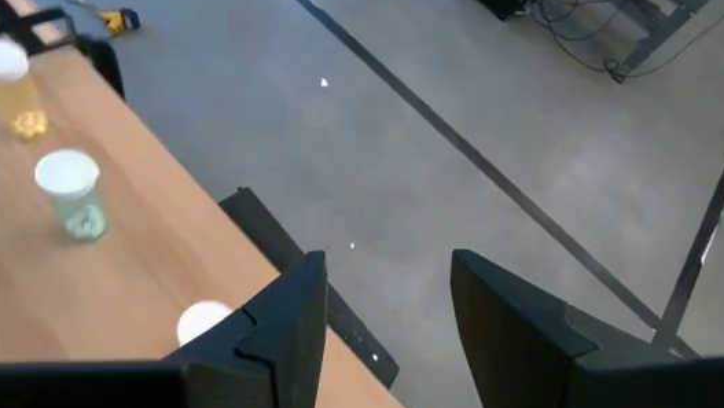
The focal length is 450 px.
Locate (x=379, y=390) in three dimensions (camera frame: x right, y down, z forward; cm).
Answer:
(1.1, 11.7, 28.2)

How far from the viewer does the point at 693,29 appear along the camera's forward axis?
318.5 cm

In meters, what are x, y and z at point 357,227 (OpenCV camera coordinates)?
(-0.014, 0.078, 1.507)

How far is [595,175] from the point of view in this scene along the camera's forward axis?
2040mm

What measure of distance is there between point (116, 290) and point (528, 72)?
2.371m

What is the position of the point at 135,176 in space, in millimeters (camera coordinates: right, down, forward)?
(-153, -19, 295)

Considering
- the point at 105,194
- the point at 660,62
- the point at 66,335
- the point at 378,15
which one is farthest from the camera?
the point at 660,62

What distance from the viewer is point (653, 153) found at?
2.270 meters

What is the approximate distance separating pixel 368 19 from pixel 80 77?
1950 millimetres

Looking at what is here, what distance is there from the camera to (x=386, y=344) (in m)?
1.338

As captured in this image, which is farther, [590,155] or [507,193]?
[590,155]

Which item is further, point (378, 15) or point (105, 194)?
point (378, 15)

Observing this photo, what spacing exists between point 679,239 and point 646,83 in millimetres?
1089

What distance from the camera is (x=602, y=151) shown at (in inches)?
84.12

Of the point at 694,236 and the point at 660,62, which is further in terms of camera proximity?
the point at 660,62

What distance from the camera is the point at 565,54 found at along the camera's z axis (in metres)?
2.476

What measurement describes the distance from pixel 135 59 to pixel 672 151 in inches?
101.29

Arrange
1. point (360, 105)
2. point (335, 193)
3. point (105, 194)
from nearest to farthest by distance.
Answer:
point (105, 194), point (335, 193), point (360, 105)

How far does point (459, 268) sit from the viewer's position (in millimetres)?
100

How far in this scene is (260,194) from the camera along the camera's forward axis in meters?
1.450

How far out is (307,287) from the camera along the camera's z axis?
0.272ft

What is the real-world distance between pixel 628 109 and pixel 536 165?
2.930ft

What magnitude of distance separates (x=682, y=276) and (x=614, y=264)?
351mm
